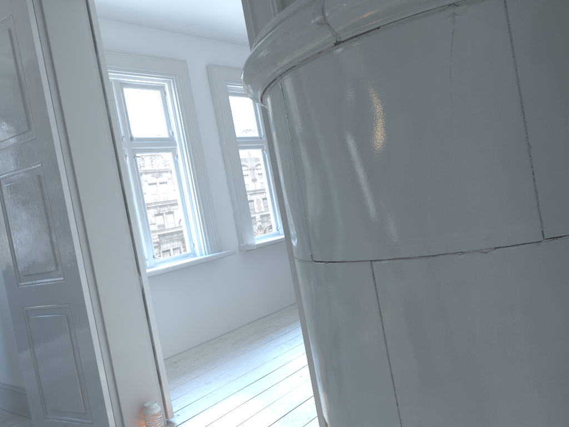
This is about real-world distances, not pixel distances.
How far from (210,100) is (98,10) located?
1.28 meters

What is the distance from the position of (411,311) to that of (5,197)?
2596 millimetres

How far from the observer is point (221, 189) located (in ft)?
15.6

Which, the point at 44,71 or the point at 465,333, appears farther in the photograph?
the point at 44,71

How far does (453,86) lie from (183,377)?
3225 millimetres

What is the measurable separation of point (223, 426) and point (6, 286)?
1421 millimetres

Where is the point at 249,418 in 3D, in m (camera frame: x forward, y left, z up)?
(2.57, 0.18, -1.02)

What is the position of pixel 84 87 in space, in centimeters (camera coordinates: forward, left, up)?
(253, 103, 69)

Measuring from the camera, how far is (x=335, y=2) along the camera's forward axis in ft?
2.14

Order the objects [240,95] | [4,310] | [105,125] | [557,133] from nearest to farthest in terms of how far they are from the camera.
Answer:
[557,133] < [105,125] < [4,310] < [240,95]

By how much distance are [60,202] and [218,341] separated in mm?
2286

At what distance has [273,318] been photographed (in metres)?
4.82

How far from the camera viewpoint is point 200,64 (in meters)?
4.73

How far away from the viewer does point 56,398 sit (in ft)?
8.59

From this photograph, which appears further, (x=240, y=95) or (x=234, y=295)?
(x=240, y=95)

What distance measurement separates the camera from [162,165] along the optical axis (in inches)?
171

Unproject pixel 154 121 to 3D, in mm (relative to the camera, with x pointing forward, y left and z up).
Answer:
(4339, 1143, 890)

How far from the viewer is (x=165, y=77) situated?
4.33m

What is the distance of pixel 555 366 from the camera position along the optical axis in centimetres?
63

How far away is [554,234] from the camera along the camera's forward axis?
0.62 meters

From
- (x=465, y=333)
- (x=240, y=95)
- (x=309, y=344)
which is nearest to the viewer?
(x=465, y=333)

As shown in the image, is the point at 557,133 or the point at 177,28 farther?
the point at 177,28

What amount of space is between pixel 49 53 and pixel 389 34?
89.5 inches
